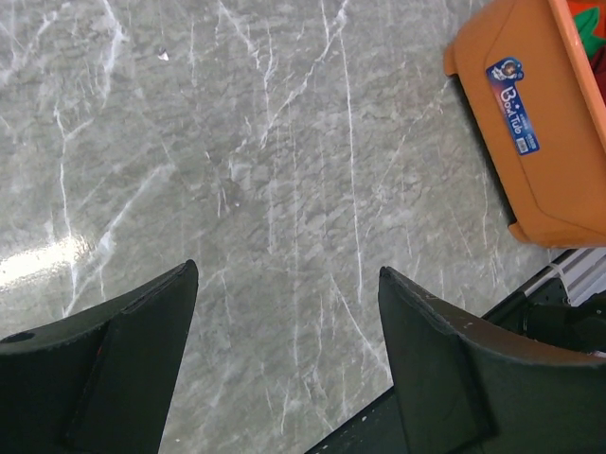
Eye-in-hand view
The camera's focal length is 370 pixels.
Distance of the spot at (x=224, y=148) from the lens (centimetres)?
Around 37.1 cm.
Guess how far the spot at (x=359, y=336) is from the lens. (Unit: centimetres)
I'd estimate 41.1 cm.
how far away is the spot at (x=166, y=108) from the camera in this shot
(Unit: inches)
It's roughly 13.8 in from the lens.
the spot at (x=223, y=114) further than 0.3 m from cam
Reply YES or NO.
YES
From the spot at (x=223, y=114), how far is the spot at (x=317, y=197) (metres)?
Somewhere around 0.131 m.
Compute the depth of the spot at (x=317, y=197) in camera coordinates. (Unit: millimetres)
The spot at (x=317, y=197) sits about 411 mm away.
